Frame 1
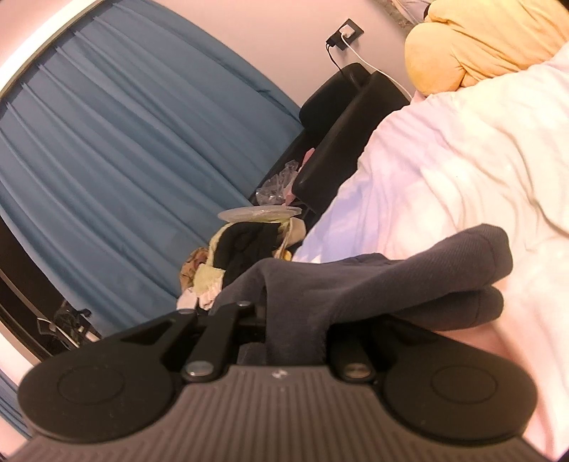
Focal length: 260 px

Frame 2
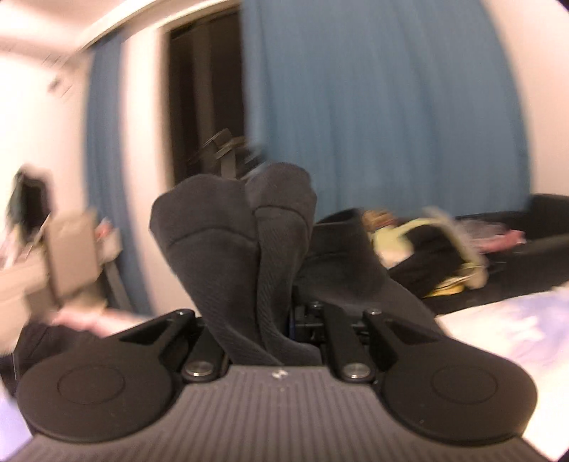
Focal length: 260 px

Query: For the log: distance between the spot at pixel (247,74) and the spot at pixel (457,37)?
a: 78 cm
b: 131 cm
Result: b: 131 cm
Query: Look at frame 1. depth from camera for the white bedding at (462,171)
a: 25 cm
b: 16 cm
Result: a: 25 cm
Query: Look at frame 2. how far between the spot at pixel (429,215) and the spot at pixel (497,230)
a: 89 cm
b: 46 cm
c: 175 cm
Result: b: 46 cm
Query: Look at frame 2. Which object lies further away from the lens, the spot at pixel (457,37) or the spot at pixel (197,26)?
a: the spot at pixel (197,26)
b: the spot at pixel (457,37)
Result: a: the spot at pixel (197,26)
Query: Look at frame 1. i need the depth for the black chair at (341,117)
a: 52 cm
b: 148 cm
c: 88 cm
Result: c: 88 cm
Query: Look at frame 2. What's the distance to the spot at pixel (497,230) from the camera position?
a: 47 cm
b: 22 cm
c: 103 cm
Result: c: 103 cm
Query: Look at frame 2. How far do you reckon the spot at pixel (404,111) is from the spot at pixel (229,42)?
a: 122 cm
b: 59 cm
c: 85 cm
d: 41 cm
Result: a: 122 cm
